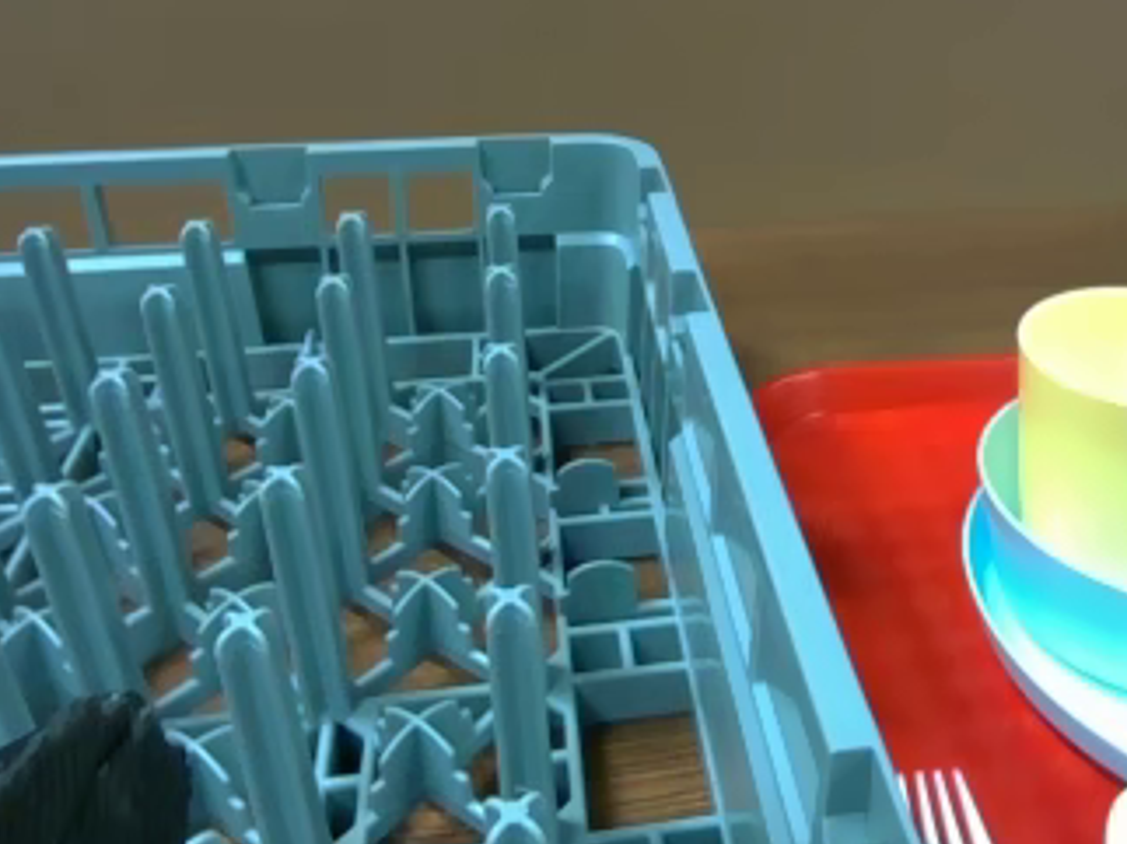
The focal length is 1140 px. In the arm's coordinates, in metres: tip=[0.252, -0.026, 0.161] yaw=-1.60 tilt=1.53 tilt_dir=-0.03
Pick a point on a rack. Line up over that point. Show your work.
Rack: at (302, 593)
Where the gripper would land: below the picture
Offset right in the picture ≈ -0.107 m
Offset up in the picture ≈ 0.159 m
Picture right, in the arm's axes = (cos(yaw), sin(yaw)) = (cos(-1.60), sin(-1.60)) = (-0.029, -1.000)
Picture up, in the arm's axes = (-sin(yaw), cos(yaw)) = (1.000, -0.029)
Move = offset right * picture right + offset up * picture up = -0.107 * (-0.029, -1.000) + 0.159 * (1.000, -0.029) = (0.162, 0.102) m
New position = tip + move = (0.252, -0.026) + (0.162, 0.102) = (0.414, 0.076) m
Length of the move = sqrt(0.162^2 + 0.102^2) = 0.191 m
Lined up before moving (within 0.02 m)? 0.191 >= 0.02, so no
